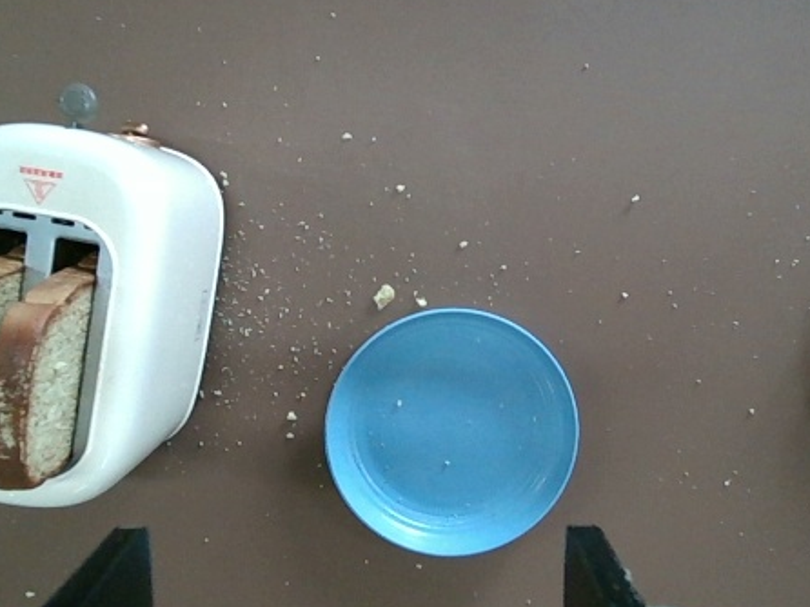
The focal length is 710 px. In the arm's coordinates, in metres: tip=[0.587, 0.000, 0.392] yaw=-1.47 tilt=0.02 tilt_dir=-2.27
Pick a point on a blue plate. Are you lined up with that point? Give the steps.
Blue plate: at (453, 422)
Spot straight below the gripper: (385, 303)
Gap right in the picture ≈ 0.052 m
Gap up in the picture ≈ -0.097 m
Picture right, in the arm's axes = (cos(yaw), sin(yaw)) = (cos(-1.47), sin(-1.47)) = (0.101, -0.995)
Picture up, in the arm's axes = (-sin(yaw), cos(yaw)) = (0.995, 0.101)
Move = gap right · picture right + gap up · picture up = 0.052 · (0.101, -0.995) + (-0.097) · (0.995, 0.101) = (-0.091, -0.062) m
Target = tip + move = (0.587, 0.000) + (-0.091, -0.062) = (0.496, -0.062) m
Distance to move = √((-0.091)² + (-0.062)²) = 0.110 m
Lined up (within 0.02 m)? 0.110 ≥ 0.02, so no
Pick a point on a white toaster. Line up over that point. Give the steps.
White toaster: at (64, 193)
Spot straight below the gripper: (385, 303)
Gap right in the picture ≈ -0.174 m
Gap up in the picture ≈ 0.088 m
Picture right, in the arm's axes = (cos(yaw), sin(yaw)) = (cos(-1.47), sin(-1.47)) = (0.101, -0.995)
Picture up, in the arm's axes = (-sin(yaw), cos(yaw)) = (0.995, 0.101)
Move = gap right · picture right + gap up · picture up = -0.174 · (0.101, -0.995) + 0.088 · (0.995, 0.101) = (0.070, 0.182) m
Target = tip + move = (0.587, 0.000) + (0.070, 0.182) = (0.657, 0.182) m
Distance to move = √(0.070² + 0.182²) = 0.195 m
Already lined up (within 0.02 m)? 0.195 ≥ 0.02, so no
